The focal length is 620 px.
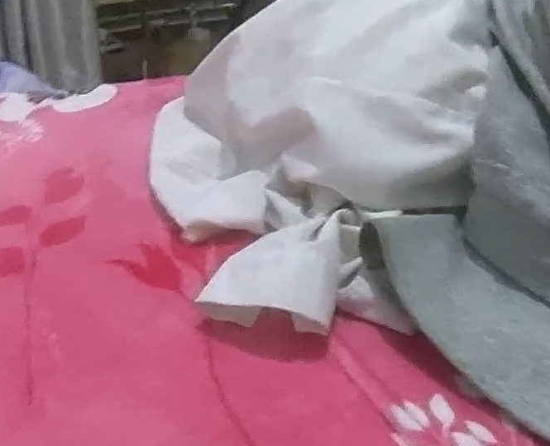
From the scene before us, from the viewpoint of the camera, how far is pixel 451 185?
43.5cm

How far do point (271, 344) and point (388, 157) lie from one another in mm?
155

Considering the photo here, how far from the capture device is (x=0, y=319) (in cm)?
42.9

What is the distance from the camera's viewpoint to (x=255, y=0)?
2.36 meters

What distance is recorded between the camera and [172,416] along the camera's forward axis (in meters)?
0.34

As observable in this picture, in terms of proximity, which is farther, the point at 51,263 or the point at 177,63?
the point at 177,63

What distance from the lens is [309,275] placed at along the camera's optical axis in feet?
1.25

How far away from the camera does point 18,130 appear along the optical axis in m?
0.76

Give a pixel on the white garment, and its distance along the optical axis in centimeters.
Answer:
[341,116], 45.0 centimeters

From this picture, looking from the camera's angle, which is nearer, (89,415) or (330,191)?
(89,415)

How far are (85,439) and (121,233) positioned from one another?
0.777 feet

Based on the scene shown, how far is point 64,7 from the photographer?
1.58 m

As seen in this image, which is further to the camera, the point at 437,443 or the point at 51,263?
the point at 51,263

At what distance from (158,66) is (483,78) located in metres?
2.56

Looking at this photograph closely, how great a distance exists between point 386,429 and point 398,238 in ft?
0.41

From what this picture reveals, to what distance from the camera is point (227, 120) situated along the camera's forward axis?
561 mm

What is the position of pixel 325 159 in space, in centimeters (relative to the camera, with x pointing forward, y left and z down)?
(44.9, -3.6, -4.6)

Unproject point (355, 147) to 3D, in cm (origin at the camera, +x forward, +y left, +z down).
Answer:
(44.0, -5.6, -5.5)
